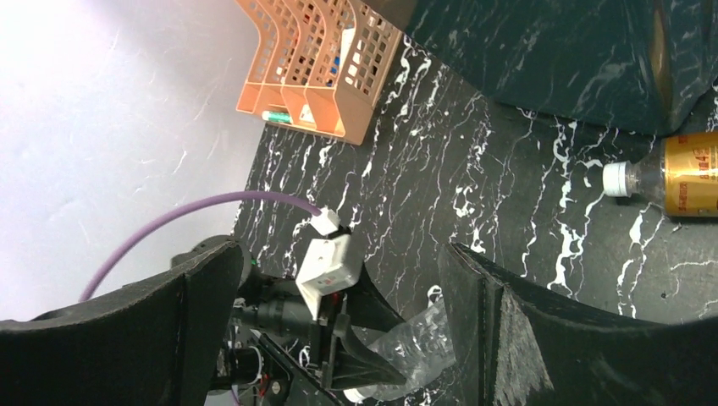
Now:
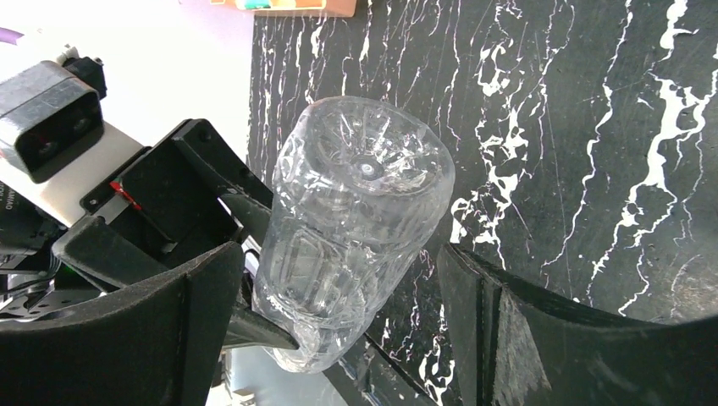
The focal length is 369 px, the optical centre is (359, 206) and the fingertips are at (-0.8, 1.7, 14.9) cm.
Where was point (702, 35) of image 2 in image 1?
[578, 203]
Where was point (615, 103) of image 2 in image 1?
[538, 233]
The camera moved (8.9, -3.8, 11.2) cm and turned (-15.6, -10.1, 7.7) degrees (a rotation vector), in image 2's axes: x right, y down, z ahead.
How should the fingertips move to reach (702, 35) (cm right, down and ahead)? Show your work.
Match in image 1: (578, 203)
Lens distortion: small
Corrected for the turn = (578, 203) rotated by (15.6, 10.1, -7.7) degrees = (684, 51)
Shift in x = 684 − 702 = -18 px
Pixels from centre = 684 − 359 = 325 px
Depth = (focal length × move right − pixels from centre × move ahead) / shift = (369 × 8.9 − 325 × 11.2) / (-18) = (3284.1 − 3640) / (-18) = -355.9 / (-18) = 19.8 cm
Right of the camera ≈ 18.6 cm
Down from the camera ≈ -9.3 cm
From the fingertips = (right, down, depth) − fingertips = (18.6, -9.3, 19.8) − (-0.8, 1.7, 14.9) = (19.4, -11.0, 4.9) cm
If I closed now, would that point be between the fingertips? no
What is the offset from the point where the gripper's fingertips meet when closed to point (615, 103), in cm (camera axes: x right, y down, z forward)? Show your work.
Match in image 1: (538, 233)
Lens distortion: small, but there's too little parallax to triangulate reliably
Estimated depth ≈ 23.5 cm
Right of the camera ≈ 16.6 cm
Down from the camera ≈ -6.7 cm
From the fingertips = (right, down, depth) − fingertips = (16.6, -6.7, 23.5) − (-0.8, 1.7, 14.9) = (17.4, -8.4, 8.6) cm
If I closed now, would that point be between the fingertips? no
